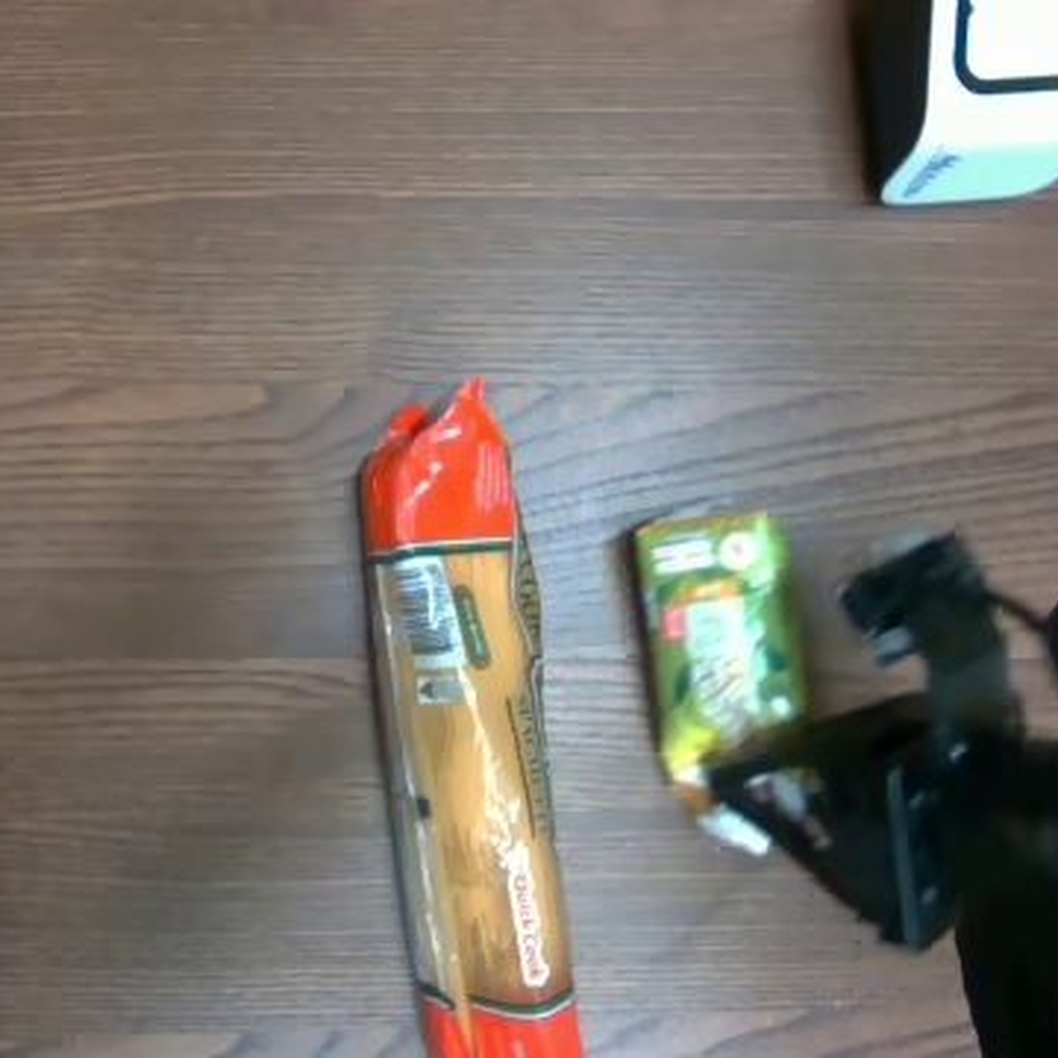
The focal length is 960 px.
The distance from the camera to the white barcode scanner comes out to 15.6 inches.
In the real world, the longest dimension of the small green packet is about 3.8 inches.
The width of the small green packet is 2.4 inches.
The real-world distance between the white barcode scanner located at x=997, y=74 and the small green packet located at x=709, y=556 is approximately 9.3 inches.
